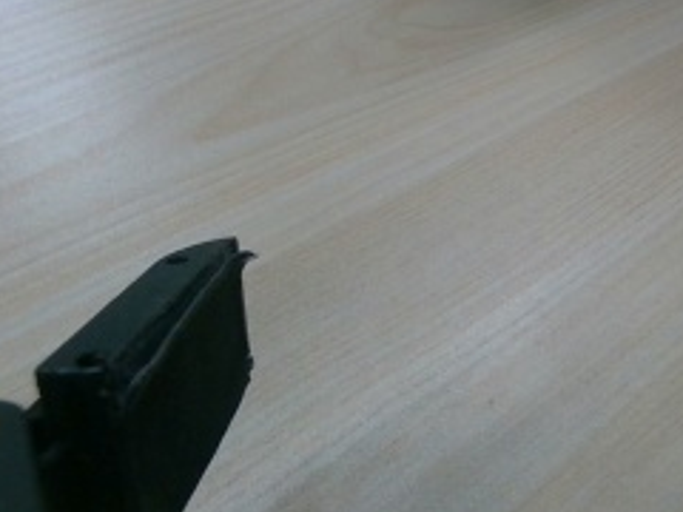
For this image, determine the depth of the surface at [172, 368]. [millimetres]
75
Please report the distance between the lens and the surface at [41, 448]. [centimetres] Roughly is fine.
7
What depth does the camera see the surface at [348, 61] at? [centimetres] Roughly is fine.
21
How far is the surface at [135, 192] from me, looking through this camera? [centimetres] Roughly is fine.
18
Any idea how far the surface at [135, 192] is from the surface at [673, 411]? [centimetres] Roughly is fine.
15
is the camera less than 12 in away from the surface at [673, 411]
yes
